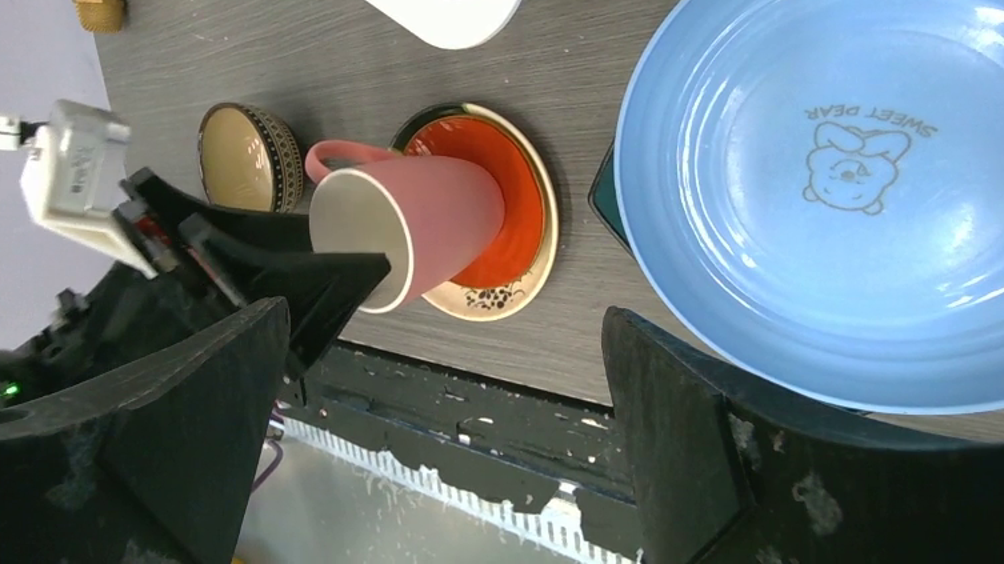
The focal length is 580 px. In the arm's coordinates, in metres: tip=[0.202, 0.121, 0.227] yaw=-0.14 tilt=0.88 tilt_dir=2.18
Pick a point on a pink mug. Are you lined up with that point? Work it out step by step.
Pink mug: at (412, 210)
Spot straight below the gripper: (681, 201)
Gap right in the picture ≈ -0.108 m
Gap up in the picture ≈ -0.006 m
Picture right, in the arm's axes = (cos(yaw), sin(yaw)) = (cos(-0.14), sin(-0.14)) = (0.990, -0.140)
Picture up, in the arm's axes = (-sin(yaw), cos(yaw)) = (0.140, 0.990)
Move = gap right · picture right + gap up · picture up = -0.108 · (0.990, -0.140) + (-0.006) · (0.140, 0.990) = (-0.108, 0.009) m
New position = tip + move = (0.202, 0.121) + (-0.108, 0.009) = (0.094, 0.130) m
Length of the move = √((-0.108)² + 0.009²) = 0.108 m
Lined up (within 0.02 m)? 0.108 ≥ 0.02, so no
